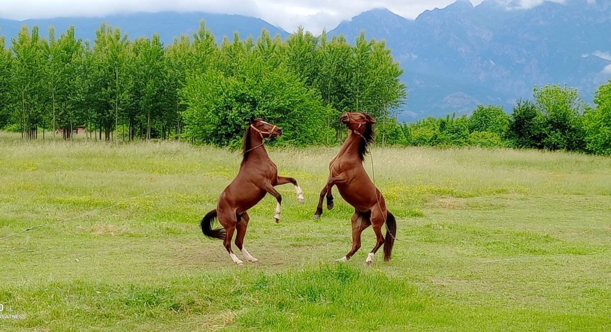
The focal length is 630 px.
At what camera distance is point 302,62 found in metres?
46.0

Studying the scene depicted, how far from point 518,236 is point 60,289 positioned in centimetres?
864

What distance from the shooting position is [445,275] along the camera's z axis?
8438 mm

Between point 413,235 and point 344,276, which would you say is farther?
point 413,235

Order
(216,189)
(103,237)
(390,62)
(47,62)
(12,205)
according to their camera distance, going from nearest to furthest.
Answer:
(103,237)
(12,205)
(216,189)
(47,62)
(390,62)

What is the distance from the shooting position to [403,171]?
75.1ft

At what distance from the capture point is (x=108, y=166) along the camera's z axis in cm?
2141

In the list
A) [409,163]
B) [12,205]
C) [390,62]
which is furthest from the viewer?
[390,62]

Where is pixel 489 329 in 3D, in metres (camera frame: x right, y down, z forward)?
(1.76, 1.56, 6.03)

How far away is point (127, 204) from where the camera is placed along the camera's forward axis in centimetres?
1407

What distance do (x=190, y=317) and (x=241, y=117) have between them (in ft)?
84.6

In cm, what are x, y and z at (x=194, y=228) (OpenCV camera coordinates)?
(-214, 120, 1216)

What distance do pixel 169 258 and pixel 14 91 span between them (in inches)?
1340

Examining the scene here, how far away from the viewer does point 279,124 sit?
33562 mm

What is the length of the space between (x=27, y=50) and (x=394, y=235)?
115 ft

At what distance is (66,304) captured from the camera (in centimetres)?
648

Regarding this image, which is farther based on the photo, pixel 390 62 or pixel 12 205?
pixel 390 62

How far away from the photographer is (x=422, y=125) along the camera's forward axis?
61406mm

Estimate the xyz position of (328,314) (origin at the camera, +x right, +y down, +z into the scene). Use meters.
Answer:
(0.24, 1.51, 6.43)

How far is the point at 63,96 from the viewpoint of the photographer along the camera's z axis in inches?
1585

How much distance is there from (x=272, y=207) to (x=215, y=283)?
7.71 meters

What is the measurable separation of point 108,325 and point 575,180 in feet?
69.8

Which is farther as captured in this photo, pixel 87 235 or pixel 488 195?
pixel 488 195
